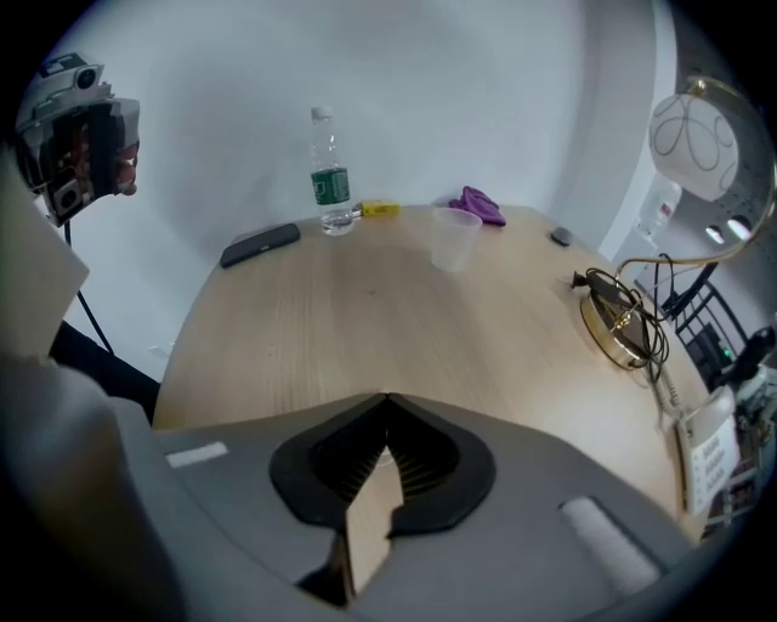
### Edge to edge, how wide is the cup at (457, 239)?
5.6 centimetres

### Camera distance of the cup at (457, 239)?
The depth is 23.1 centimetres.

